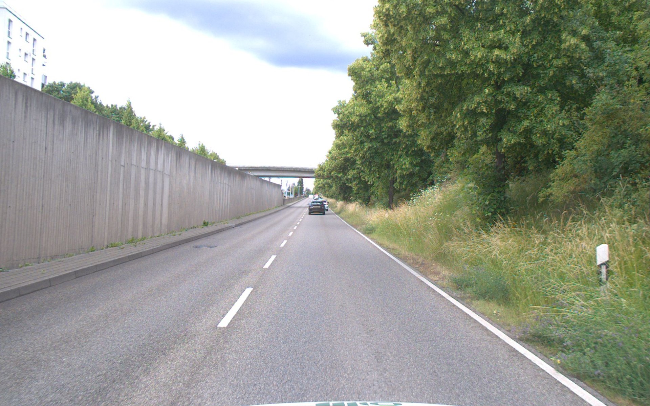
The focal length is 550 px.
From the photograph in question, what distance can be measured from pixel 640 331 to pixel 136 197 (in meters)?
15.1

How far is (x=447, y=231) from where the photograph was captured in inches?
579

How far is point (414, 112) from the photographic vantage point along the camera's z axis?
13.9 meters

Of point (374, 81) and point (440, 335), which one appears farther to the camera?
point (374, 81)

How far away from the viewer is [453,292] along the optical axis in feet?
30.8

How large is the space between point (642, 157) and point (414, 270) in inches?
202

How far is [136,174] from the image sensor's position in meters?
17.0

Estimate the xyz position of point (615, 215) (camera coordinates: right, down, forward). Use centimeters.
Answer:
(453, 24, 869)

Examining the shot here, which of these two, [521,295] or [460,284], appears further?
[460,284]

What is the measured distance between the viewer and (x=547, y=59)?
1188 centimetres

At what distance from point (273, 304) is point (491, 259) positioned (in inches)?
147

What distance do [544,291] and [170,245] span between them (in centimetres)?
1264

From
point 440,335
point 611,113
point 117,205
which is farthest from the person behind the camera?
point 117,205

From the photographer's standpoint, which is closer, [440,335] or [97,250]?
[440,335]

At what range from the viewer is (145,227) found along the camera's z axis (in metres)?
18.0

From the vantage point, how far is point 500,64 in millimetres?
11590

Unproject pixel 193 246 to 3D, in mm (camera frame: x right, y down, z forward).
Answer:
(-4655, 1509, 18543)

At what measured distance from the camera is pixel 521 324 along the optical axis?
713 centimetres

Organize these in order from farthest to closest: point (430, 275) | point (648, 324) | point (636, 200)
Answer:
point (430, 275), point (636, 200), point (648, 324)

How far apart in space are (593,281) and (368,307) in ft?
10.1

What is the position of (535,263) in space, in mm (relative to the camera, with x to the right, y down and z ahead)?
(2803, 826, 7475)

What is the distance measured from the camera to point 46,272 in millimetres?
9955

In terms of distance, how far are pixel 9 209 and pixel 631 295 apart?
10.0 metres
